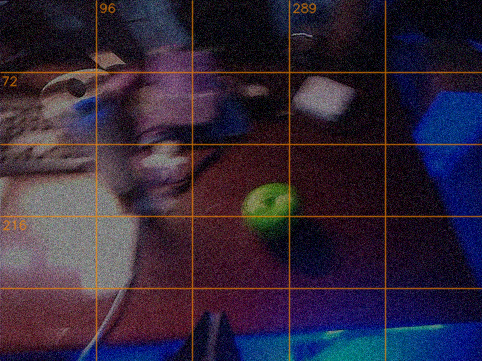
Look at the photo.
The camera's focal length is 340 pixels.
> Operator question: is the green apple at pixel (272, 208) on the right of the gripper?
yes
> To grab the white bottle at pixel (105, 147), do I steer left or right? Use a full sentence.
To center on the white bottle at pixel (105, 147), the arm must translate left.
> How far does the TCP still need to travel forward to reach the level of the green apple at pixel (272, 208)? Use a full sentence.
In the gripper's forward direction, the gap from the tips to the green apple at pixel (272, 208) measures 0.331 m.
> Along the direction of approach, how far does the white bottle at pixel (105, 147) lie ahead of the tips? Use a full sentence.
To be level with the white bottle at pixel (105, 147), the gripper must still advance 0.366 m.
